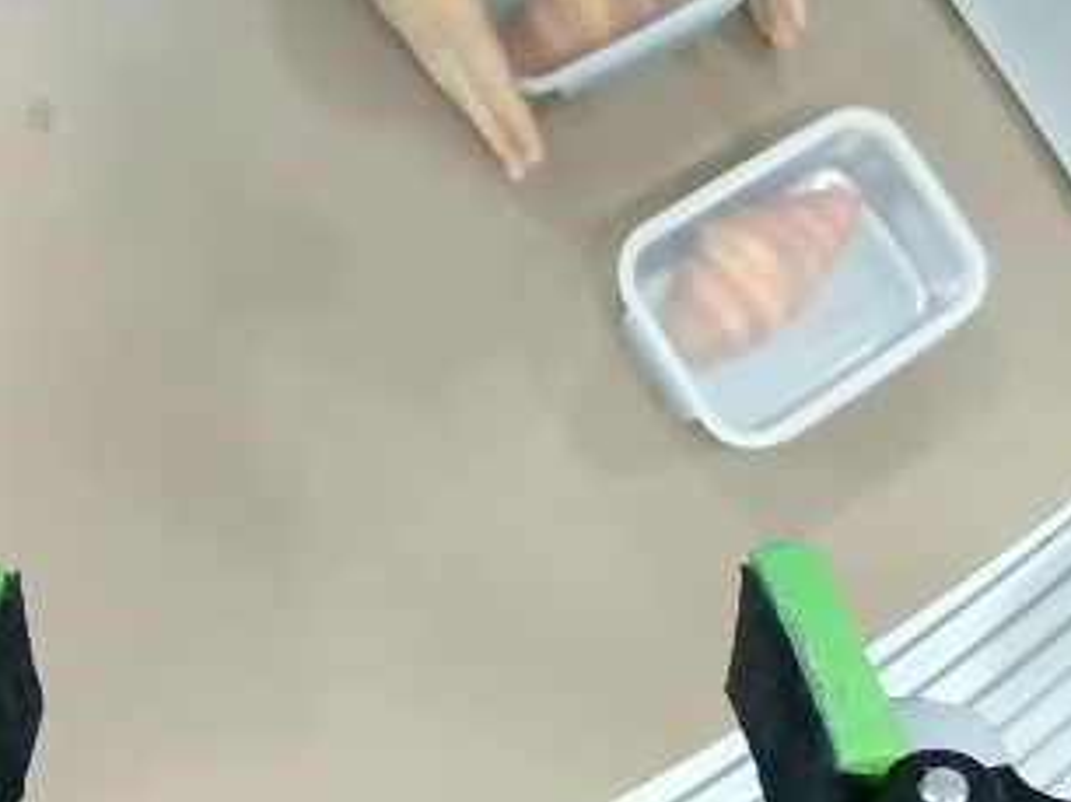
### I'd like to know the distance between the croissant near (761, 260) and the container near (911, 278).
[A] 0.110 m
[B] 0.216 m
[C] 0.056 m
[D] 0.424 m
[A]

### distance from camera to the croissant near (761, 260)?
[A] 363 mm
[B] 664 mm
[B]

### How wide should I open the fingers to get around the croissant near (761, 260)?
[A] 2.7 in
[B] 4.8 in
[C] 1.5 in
[A]

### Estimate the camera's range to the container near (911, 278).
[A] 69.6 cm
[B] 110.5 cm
[A]

